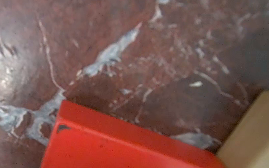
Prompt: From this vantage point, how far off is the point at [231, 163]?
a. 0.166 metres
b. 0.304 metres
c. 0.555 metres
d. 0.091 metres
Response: d.

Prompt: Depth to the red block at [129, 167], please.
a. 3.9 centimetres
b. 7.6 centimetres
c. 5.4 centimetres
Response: b.

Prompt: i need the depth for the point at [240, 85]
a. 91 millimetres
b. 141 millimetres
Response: a.

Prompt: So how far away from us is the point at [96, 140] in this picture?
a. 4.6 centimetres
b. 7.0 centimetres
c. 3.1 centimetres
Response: b.

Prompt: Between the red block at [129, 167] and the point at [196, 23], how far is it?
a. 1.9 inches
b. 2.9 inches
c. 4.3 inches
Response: a.

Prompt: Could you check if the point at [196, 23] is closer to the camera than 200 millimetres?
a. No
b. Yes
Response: b.

